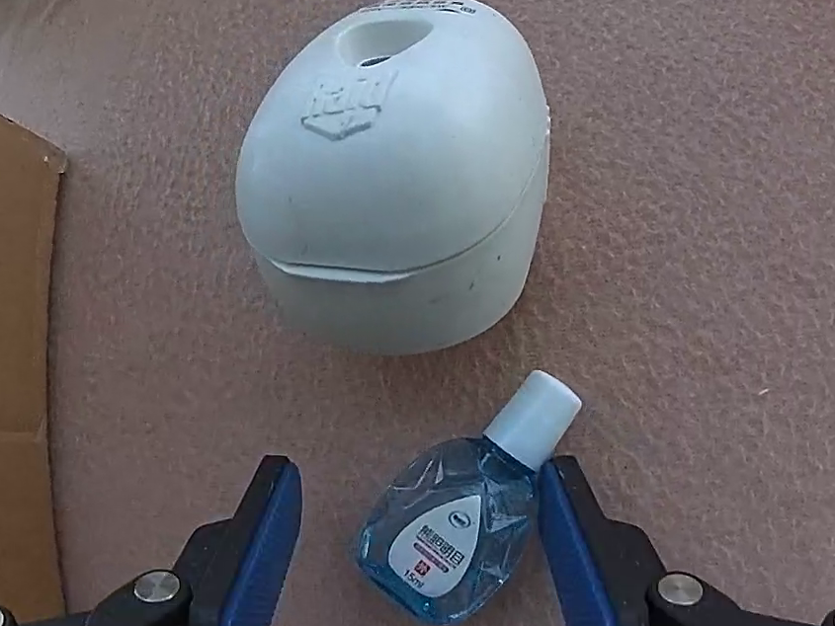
Before I do anything, I need to know how wide the small blue eye-drop bottle is. Report lengths in inches. Answer in JSON. Answer: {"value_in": 1.0}
What's the camera's distance to the small blue eye-drop bottle in inches? Answer in JSON. Answer: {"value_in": 4.2}
